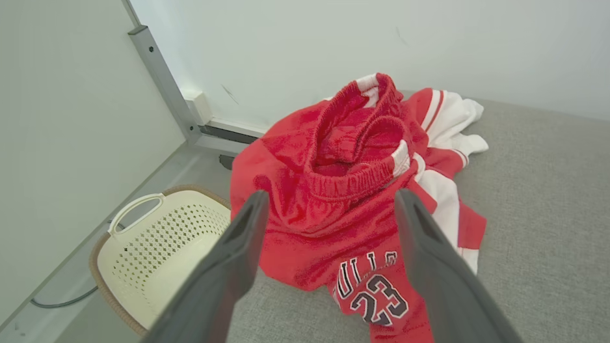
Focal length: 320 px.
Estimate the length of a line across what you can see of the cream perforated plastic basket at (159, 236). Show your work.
Physical size ≈ 27.4 cm
Endpoints: (109, 302), (198, 187)
Size in pixels = √((198 - 109)² + (302 - 187)²) = 145 px
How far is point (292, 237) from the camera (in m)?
0.24
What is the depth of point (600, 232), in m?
0.26
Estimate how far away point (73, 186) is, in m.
0.68
